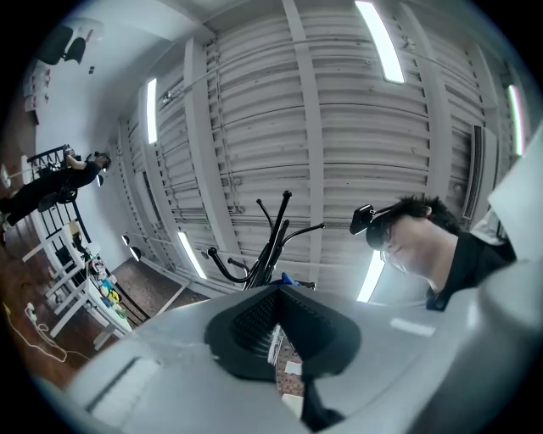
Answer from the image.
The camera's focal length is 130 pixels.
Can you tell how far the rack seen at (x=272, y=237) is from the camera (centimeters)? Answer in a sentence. The estimated depth of the rack seen at (x=272, y=237) from the camera is 31.5 centimeters.
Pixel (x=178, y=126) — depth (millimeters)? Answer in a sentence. The estimated depth of pixel (x=178, y=126) from the camera is 1782 millimeters.
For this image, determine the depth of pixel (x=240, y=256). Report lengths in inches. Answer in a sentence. Looking through the camera, pixel (x=240, y=256) is about 85.0 inches away.
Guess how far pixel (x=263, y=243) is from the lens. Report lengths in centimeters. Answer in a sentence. The estimated depth of pixel (x=263, y=243) from the camera is 239.8 centimeters.
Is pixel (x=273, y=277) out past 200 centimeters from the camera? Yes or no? Yes
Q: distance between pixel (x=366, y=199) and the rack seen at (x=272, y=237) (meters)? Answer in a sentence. As the crow flies, pixel (x=366, y=199) to the rack seen at (x=272, y=237) is 1.770 meters.
